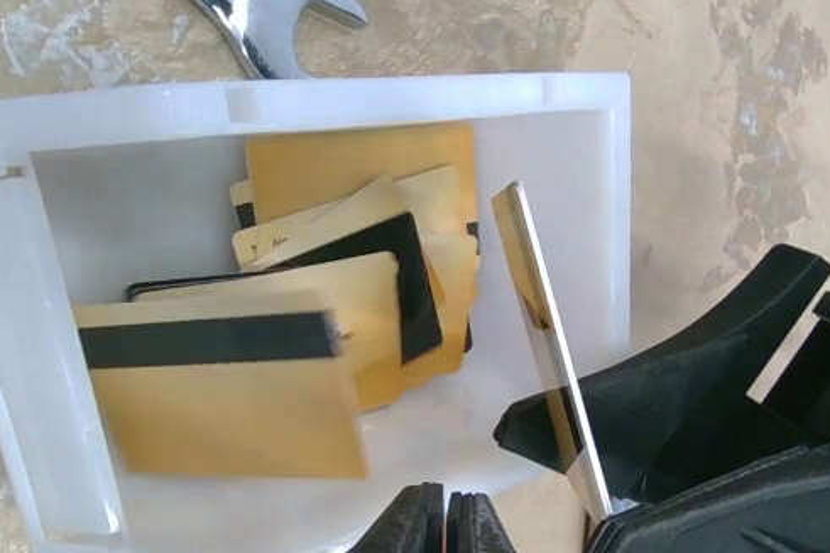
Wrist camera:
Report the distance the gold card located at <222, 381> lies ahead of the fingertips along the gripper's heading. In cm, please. 4.8 cm
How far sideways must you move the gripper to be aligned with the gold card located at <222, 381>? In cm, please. 6.2 cm left
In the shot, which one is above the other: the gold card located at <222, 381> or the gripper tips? the gold card located at <222, 381>
